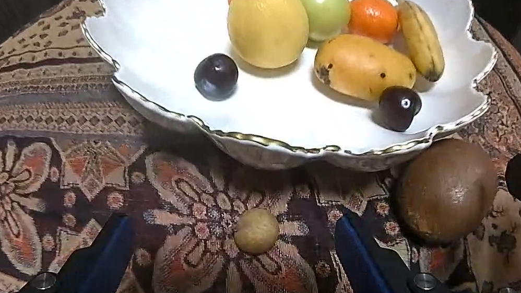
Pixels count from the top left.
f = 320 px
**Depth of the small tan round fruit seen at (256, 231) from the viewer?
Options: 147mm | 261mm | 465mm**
147mm

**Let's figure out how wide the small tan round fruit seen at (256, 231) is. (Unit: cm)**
2.1cm.

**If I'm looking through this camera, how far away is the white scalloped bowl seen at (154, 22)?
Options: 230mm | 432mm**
230mm

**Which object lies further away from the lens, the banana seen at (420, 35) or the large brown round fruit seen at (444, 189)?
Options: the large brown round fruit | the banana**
the banana

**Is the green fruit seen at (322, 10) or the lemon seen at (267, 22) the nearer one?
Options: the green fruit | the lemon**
the lemon

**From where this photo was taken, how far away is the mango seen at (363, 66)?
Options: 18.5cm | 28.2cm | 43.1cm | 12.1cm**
18.5cm

